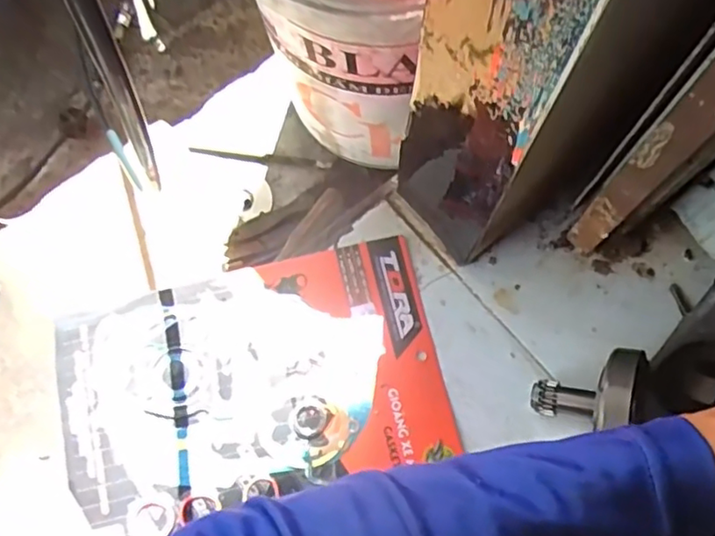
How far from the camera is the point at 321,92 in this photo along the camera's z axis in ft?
2.21

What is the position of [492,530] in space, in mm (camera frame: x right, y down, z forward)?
(48, 94, 220)

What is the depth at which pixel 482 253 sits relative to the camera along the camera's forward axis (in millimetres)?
646

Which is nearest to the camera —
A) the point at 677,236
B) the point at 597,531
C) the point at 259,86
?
the point at 597,531

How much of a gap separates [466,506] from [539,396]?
14.66 inches

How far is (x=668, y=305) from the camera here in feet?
2.07

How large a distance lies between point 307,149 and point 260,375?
0.37m

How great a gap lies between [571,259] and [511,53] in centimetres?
30.3

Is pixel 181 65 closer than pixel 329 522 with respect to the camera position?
No

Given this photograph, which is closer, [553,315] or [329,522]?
[329,522]

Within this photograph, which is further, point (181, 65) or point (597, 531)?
point (181, 65)

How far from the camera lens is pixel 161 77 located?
118.7cm

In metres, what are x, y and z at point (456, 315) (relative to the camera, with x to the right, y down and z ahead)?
(0.099, 0.048, 0.627)

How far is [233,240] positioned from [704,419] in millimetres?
629

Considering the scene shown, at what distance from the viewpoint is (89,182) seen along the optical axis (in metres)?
0.82

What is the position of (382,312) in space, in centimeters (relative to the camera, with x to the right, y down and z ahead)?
(2.5, 4.5, 62.5)

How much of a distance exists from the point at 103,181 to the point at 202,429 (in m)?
0.40

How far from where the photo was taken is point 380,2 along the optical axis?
502 mm

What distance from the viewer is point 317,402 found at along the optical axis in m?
0.60

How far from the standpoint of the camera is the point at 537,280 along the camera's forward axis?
2.092 feet

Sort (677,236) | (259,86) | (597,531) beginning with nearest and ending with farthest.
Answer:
(597,531) → (677,236) → (259,86)

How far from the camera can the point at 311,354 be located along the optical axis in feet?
2.02

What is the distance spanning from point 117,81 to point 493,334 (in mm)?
429
